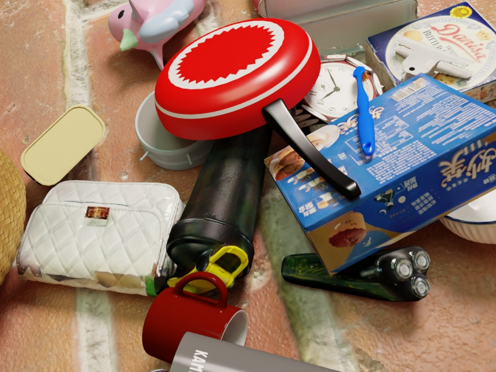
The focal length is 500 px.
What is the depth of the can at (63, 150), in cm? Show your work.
Edge pixels: (30, 177), (95, 113)
Physical size across the view ~ 12.6 cm
Size in the image = sqrt((95 - 30)**2 + (177 - 113)**2) = 91 px
Depth = focal length * physical size / size in the image = 500 * 12.6 / 91 = 69.2 cm
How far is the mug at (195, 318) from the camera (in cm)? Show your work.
Edge pixels: (144, 319), (247, 318)
Physical size across the view ~ 10.3 cm
Size in the image = sqrt((247 - 144)**2 + (319 - 318)**2) = 103 px
Depth = focal length * physical size / size in the image = 500 * 10.3 / 103 = 50.0 cm
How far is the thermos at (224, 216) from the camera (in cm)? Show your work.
Edge pixels: (252, 130), (230, 287)
Physical size across the view ~ 18.3 cm
Size in the image = sqrt((252 - 230)**2 + (287 - 130)**2) = 159 px
Depth = focal length * physical size / size in the image = 500 * 18.3 / 159 = 57.5 cm
